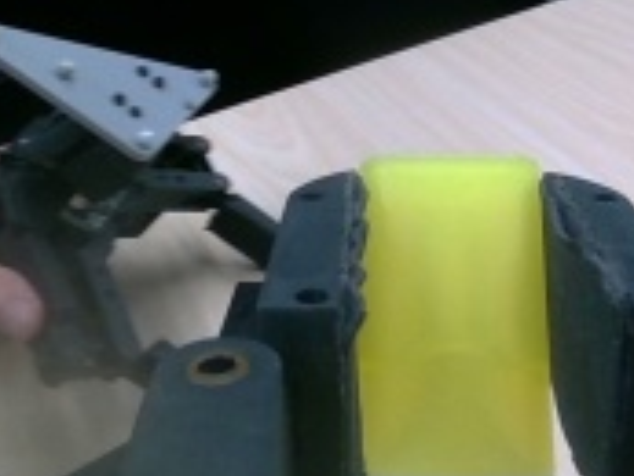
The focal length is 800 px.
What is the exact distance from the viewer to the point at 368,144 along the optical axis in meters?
0.485

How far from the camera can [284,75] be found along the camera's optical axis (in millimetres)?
1029

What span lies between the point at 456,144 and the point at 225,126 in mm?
153

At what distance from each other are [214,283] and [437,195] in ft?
1.035

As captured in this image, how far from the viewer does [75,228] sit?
0.316 meters

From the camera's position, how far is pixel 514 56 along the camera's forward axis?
0.547m

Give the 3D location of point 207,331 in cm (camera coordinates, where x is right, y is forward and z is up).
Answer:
(-5.0, 37.9, -4.3)

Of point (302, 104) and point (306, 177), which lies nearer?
point (306, 177)

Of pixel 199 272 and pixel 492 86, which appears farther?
pixel 492 86

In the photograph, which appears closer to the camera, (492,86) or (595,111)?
(595,111)

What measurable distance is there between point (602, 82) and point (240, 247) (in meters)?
0.272

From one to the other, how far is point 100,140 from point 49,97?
25 mm

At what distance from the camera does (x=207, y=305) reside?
0.393 meters

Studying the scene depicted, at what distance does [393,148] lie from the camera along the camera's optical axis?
47.8 centimetres

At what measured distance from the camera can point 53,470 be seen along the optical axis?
33.2cm

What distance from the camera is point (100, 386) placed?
0.363 meters

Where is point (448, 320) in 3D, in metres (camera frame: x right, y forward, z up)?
(0.016, 0.097, -0.010)

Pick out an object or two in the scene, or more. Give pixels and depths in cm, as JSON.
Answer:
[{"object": "yellow-capped marker", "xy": [456, 305], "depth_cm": 9.7}]
